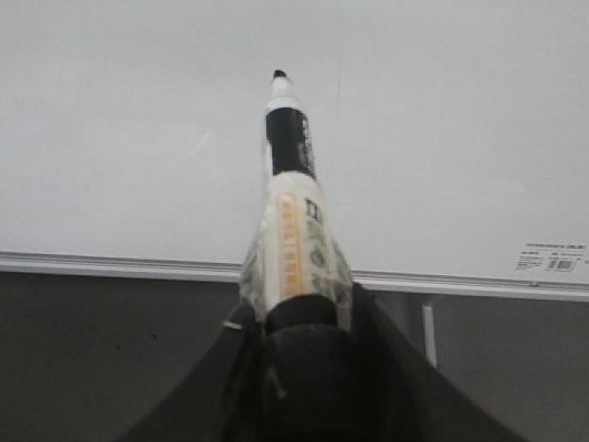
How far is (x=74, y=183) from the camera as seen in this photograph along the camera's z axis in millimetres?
362

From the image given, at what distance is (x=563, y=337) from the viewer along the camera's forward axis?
114.7cm

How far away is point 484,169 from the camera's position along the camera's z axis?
362mm

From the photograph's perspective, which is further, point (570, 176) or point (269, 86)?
point (570, 176)

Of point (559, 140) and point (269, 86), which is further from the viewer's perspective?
point (559, 140)

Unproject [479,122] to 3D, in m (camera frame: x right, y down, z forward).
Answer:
(0.116, -0.062, 0.341)

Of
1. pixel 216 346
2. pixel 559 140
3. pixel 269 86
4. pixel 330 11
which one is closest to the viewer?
pixel 216 346

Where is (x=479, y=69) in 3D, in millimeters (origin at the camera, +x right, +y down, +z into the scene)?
(109, -90, 319)

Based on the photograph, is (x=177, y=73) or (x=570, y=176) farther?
(x=570, y=176)

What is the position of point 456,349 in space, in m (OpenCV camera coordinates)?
(0.328, 0.259, 1.113)

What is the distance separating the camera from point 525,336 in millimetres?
1140

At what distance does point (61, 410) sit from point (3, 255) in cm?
71.7

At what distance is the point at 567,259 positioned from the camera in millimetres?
412

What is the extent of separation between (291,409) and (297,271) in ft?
0.123

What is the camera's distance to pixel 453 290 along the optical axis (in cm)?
42.5

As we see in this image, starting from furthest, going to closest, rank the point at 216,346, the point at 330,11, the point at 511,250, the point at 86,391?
the point at 86,391 → the point at 511,250 → the point at 330,11 → the point at 216,346

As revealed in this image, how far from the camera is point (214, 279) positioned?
16.32 inches

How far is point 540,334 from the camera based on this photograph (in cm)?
114.5

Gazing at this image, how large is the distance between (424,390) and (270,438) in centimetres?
2.9

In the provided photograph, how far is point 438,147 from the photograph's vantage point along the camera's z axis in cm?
35.1

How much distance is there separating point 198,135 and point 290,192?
214mm

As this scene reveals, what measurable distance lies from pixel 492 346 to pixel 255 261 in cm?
109.9

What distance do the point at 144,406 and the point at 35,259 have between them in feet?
2.304
